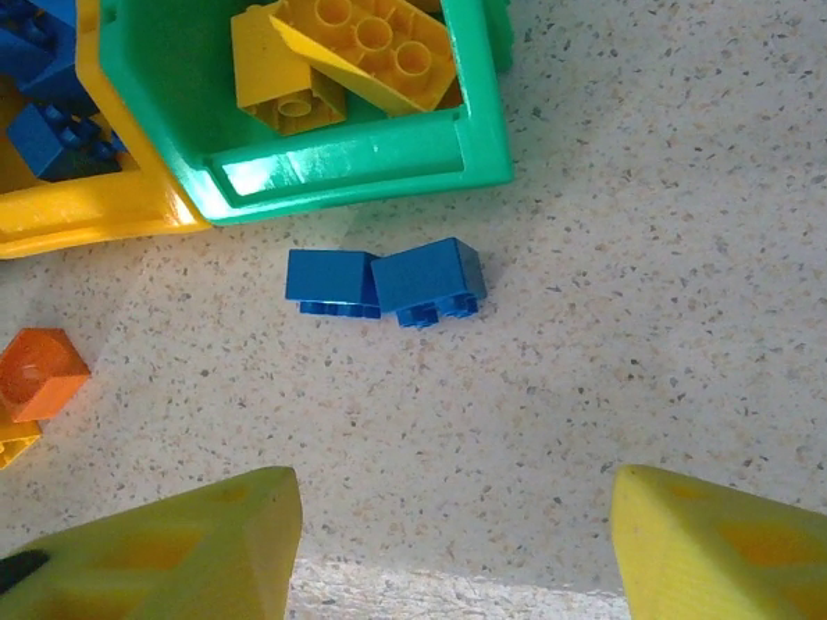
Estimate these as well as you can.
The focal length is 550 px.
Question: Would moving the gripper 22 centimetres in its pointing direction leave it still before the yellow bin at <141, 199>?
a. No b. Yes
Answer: a

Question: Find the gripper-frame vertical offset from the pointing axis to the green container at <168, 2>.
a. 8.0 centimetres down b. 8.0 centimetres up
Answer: b

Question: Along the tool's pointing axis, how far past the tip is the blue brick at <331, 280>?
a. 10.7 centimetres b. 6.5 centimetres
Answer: a

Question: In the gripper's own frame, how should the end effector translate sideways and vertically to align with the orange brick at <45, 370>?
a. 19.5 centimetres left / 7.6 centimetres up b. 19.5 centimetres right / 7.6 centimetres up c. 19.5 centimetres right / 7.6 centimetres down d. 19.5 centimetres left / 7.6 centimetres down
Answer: d

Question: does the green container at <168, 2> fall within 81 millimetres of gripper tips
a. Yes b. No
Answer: b

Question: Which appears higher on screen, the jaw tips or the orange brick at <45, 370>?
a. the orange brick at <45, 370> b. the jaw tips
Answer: a

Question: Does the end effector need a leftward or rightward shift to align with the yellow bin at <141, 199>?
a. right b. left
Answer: b

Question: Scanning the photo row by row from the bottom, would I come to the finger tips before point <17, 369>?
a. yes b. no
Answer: a

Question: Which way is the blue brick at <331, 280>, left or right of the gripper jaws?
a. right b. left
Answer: b

